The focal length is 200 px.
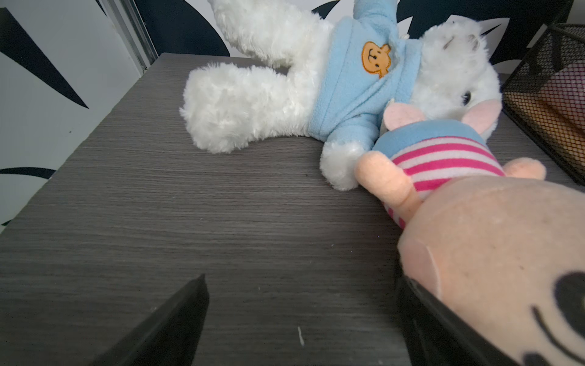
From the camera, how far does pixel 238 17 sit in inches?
7.33

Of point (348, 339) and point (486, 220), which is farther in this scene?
point (348, 339)

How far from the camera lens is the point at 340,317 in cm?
13.8

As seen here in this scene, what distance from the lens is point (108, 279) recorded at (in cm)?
14.5

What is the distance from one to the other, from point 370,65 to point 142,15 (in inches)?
15.67

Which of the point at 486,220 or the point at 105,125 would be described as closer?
the point at 486,220

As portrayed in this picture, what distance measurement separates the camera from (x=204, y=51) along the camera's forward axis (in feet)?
1.25

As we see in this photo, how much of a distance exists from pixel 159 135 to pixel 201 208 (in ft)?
0.40

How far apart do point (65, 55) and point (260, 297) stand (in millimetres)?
401

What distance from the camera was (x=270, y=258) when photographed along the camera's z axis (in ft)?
0.52

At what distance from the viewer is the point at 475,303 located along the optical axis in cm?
7.6

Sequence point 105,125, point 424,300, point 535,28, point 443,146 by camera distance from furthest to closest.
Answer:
point 535,28, point 105,125, point 443,146, point 424,300

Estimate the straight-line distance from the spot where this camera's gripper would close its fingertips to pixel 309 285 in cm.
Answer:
5.9

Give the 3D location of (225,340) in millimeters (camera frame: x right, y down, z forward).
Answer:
(-45, 97, 128)

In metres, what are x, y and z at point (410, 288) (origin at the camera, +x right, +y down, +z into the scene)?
(0.049, 0.046, 0.089)

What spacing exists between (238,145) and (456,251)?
171 millimetres

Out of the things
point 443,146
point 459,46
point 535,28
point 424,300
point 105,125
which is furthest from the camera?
point 535,28

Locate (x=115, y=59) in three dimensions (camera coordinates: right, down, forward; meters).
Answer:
(-0.311, -0.186, 0.348)

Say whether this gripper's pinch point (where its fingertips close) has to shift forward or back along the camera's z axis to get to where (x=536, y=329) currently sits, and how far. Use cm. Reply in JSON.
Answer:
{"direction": "back", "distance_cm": 3.0}

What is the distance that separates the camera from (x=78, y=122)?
294 millimetres

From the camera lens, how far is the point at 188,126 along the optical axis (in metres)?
0.15

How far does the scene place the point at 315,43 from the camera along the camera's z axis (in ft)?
0.63

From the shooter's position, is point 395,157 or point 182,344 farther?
point 395,157

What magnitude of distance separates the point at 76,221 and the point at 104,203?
0.070 ft

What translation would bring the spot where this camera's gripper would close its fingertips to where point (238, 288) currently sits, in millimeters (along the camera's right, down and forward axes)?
(-42, 24, 50)

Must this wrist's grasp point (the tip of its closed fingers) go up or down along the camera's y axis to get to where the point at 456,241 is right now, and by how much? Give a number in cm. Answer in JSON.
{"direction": "up", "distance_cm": 2.4}

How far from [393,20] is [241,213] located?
22.9 cm
